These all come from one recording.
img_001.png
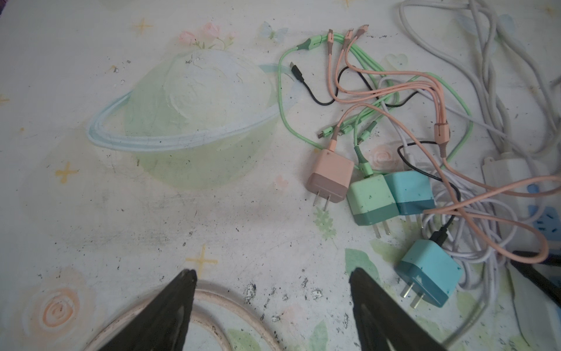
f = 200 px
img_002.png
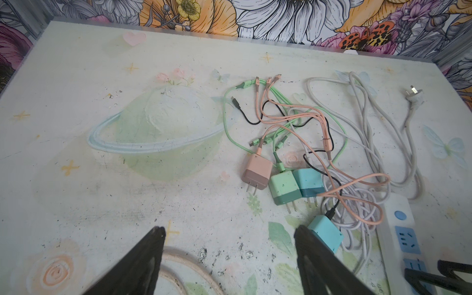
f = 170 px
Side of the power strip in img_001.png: right.
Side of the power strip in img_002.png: right.
